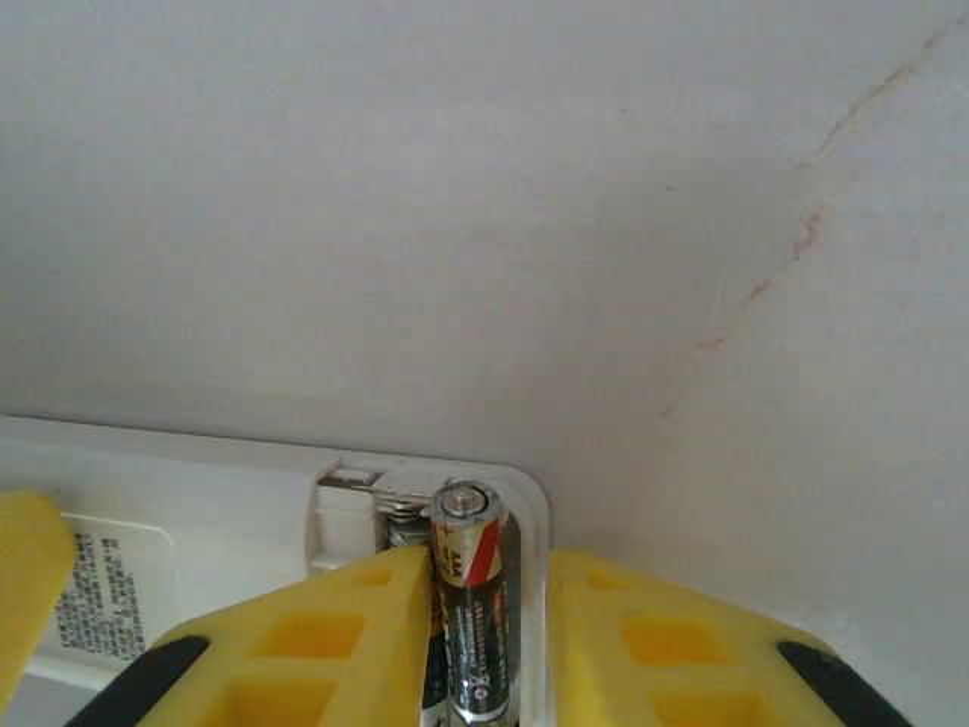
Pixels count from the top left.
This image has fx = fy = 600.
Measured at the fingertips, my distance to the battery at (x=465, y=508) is 19 millimeters.
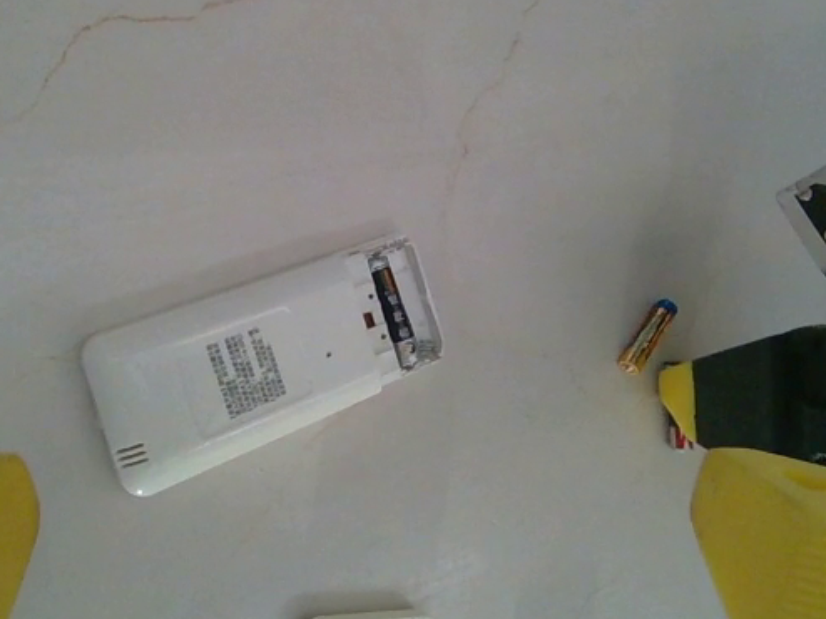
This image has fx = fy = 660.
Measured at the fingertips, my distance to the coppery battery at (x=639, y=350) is 253 millimeters.
